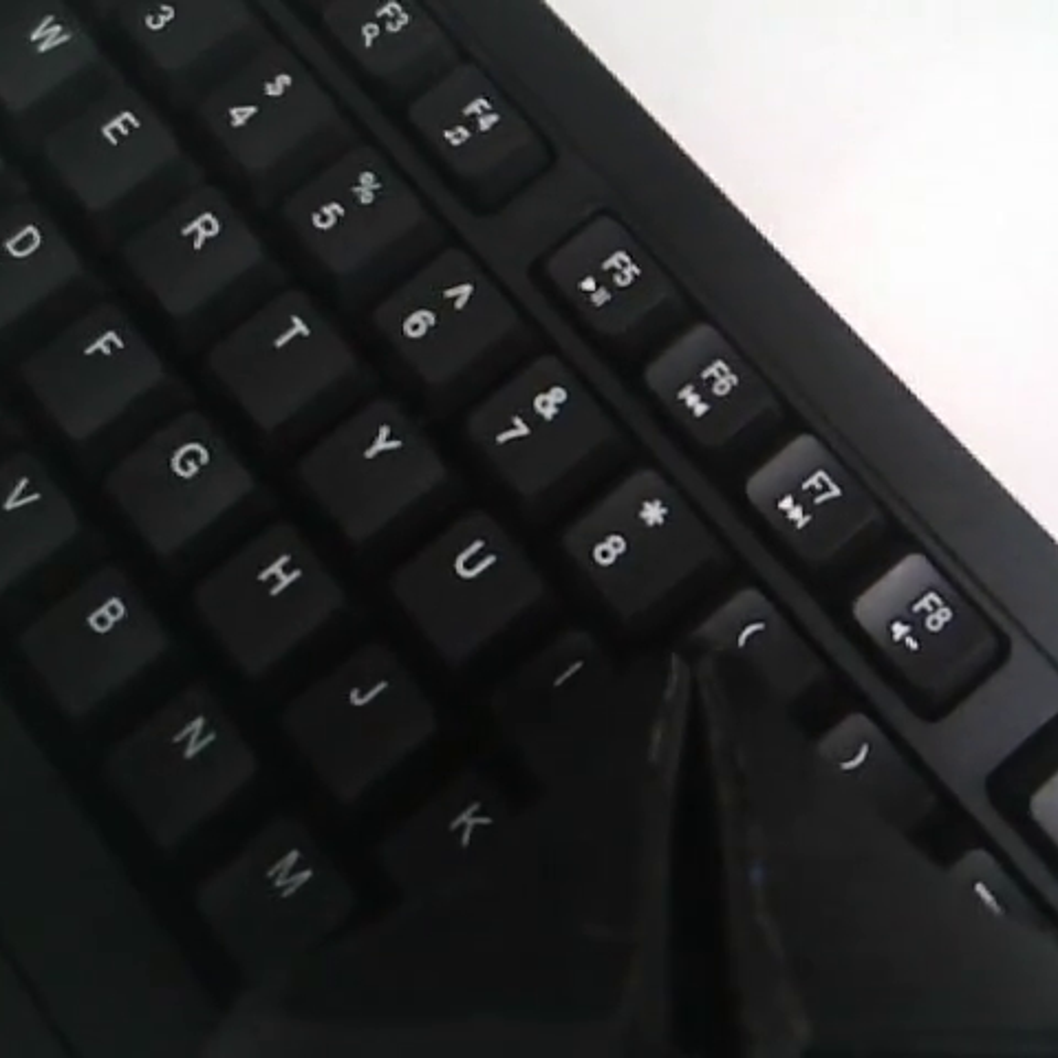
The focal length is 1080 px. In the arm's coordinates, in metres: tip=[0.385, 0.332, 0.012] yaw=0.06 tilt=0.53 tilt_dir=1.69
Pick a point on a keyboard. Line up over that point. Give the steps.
Keyboard: at (402, 397)
Where the gripper would land: (691, 785)
Error right in the picture: about -0.036 m
Error up in the picture: about 0.046 m
Picture right, in the arm's axes = (cos(yaw), sin(yaw)) = (cos(0.06), sin(0.06)) = (0.998, 0.060)
Picture up, in the arm's axes = (-sin(yaw), cos(yaw)) = (-0.060, 0.998)
Move = error right * picture right + error up * picture up = -0.036 * (0.998, 0.060) + 0.046 * (-0.060, 0.998) = (-0.039, 0.044) m
Goal = tip + move = (0.385, 0.332) + (-0.039, 0.044) = (0.346, 0.376) m
Distance to move = sqrt((-0.039)^2 + 0.044^2) = 0.059 m
Lined up already (within 0.02 m)? 0.059 >= 0.02, so no
